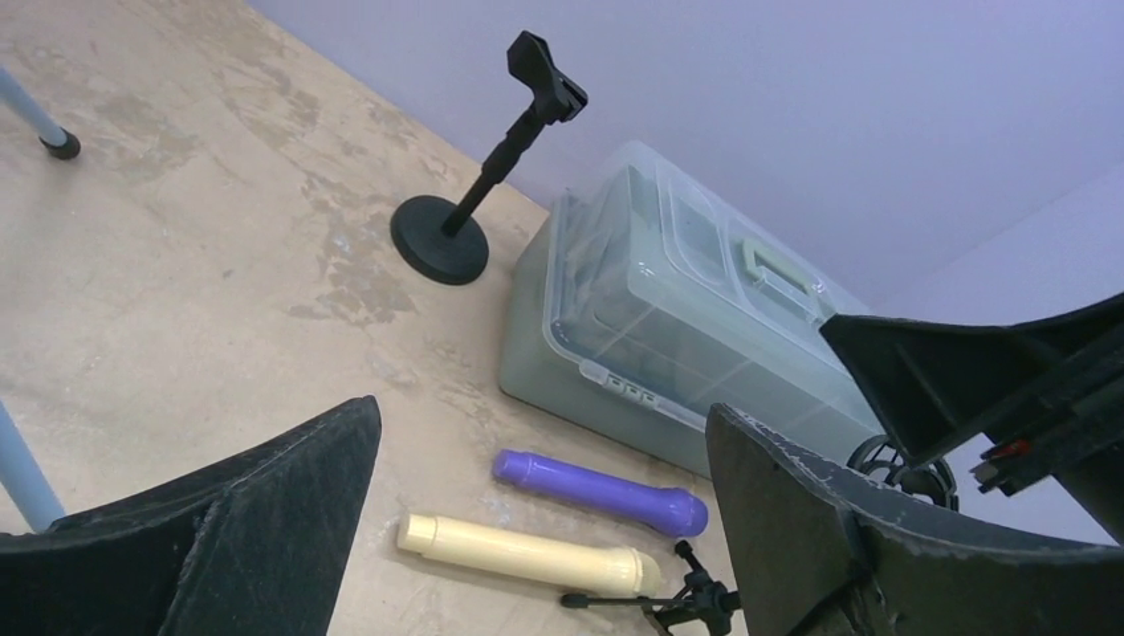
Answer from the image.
The cream plastic microphone near (602,570) — how wide is it in reality? Give it in mm.
32
Could you work out the distance between the cream plastic microphone near (602,570) and the purple microphone near (668,509)? Give it in mm.
111
Which is closer to where the photo was taken from, the cream plastic microphone near (602,570) or the purple microphone near (668,509)?
cream plastic microphone
